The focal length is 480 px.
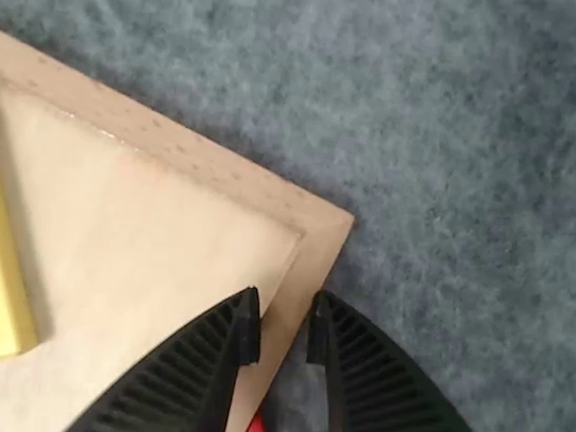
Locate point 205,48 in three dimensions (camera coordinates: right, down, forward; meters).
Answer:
(-0.022, -0.045, 0.130)

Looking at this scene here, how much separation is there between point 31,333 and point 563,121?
15.4cm

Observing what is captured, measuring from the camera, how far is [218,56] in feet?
0.427

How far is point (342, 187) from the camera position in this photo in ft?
0.431

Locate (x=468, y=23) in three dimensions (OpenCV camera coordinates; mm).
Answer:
(49, -52, 132)

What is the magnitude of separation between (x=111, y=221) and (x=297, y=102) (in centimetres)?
5.9

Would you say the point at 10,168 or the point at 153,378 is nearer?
the point at 153,378

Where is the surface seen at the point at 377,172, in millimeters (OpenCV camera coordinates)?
(24, -12, 132)

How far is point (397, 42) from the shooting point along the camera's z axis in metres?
0.132

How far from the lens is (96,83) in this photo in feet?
0.397

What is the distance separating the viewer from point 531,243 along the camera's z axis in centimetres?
13.3

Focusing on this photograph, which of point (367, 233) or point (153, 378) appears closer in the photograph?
point (153, 378)

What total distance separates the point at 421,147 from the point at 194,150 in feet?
0.201

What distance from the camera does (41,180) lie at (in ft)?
0.418

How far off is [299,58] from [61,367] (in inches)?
4.16

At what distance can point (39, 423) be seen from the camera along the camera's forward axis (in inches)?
5.11

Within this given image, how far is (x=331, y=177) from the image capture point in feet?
0.431

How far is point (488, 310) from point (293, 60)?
3.41 inches

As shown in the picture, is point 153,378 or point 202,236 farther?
point 202,236

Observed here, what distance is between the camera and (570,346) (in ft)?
0.438

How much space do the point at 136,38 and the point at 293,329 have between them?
0.288 ft
